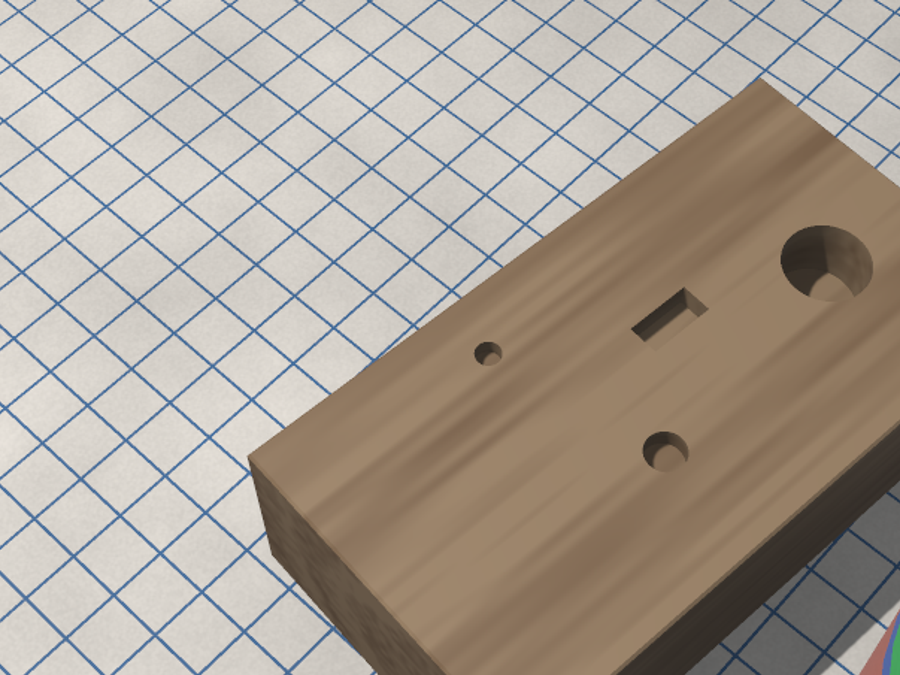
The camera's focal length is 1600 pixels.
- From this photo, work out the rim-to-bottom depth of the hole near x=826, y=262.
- 14 mm
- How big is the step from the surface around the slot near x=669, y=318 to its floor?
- 5 mm
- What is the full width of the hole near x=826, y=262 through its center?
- 16 mm
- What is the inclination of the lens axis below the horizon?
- 58 deg
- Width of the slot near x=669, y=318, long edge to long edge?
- 6 mm
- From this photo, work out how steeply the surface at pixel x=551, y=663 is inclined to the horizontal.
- 0 deg
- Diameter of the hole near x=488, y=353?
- 5 mm
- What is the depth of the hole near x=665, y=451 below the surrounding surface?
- 4 mm
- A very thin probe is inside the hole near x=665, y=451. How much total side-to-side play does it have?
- 8 mm
